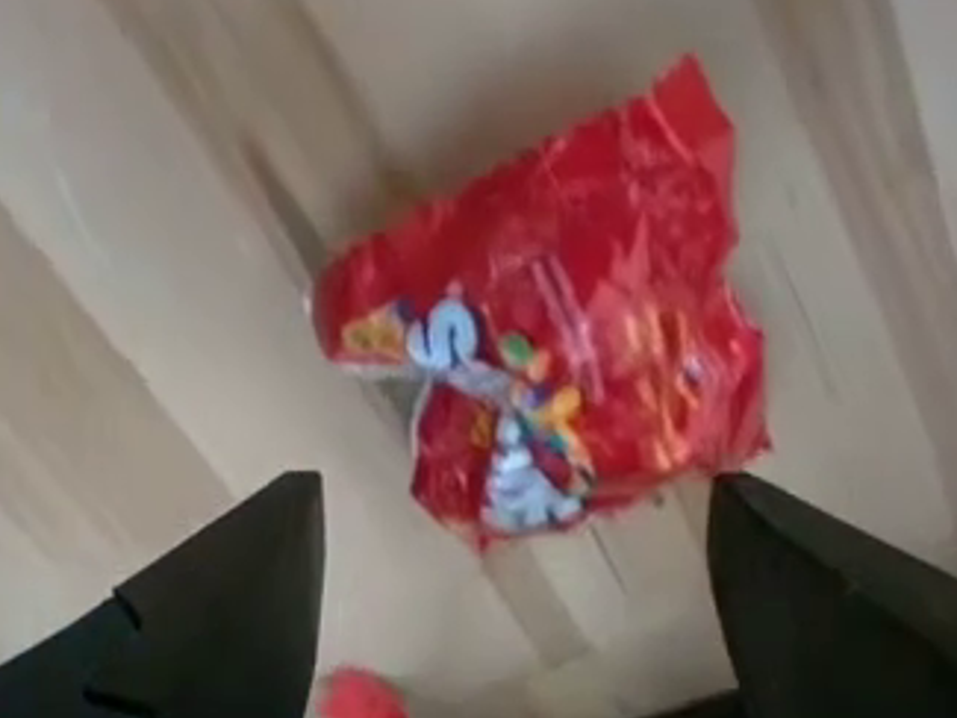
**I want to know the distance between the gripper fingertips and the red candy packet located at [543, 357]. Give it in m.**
0.034 metres.

